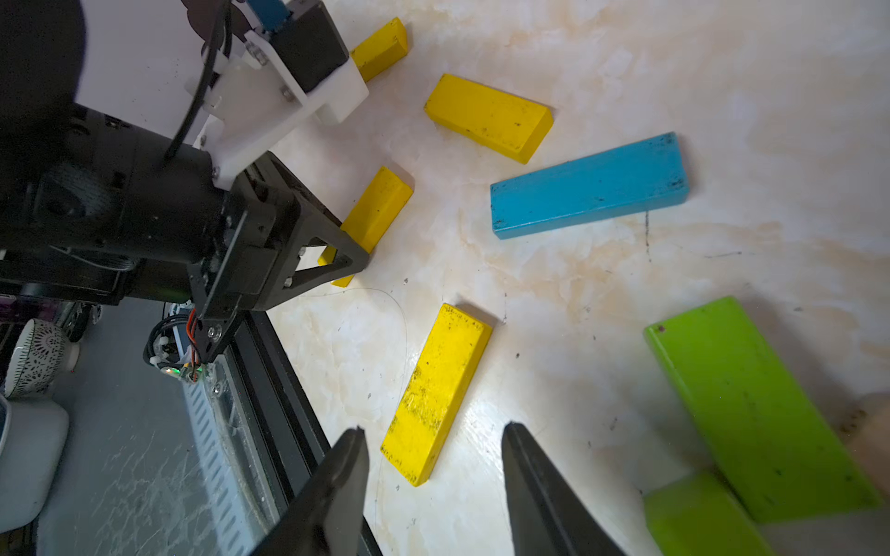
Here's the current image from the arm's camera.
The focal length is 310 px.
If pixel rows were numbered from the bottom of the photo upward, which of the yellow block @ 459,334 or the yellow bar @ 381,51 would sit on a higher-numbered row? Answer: The yellow bar.
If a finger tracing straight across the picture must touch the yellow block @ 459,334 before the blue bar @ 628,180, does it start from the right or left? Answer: Left.
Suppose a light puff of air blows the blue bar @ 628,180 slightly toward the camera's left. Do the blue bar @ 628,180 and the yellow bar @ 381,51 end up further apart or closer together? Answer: Closer together.
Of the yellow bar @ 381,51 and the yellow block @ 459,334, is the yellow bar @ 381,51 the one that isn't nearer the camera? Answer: Yes.
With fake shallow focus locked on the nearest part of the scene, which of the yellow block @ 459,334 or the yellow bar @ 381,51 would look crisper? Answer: The yellow block.
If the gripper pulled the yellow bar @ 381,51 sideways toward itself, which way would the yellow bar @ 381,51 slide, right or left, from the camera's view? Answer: Right.
